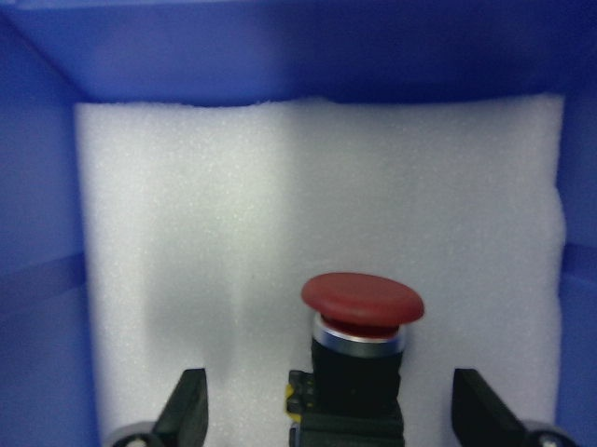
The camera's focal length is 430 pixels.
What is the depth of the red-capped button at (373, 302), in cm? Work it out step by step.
True span ≈ 3.6 cm
Edge pixels: (305, 302), (422, 302)
Span in the image = 422 − 305 = 117 px
Depth = focal length × true span / span in the image = 430 × 3.6 / 117 = 13.2 cm
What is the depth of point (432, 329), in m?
0.16
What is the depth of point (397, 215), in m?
0.15
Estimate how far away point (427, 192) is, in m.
0.15
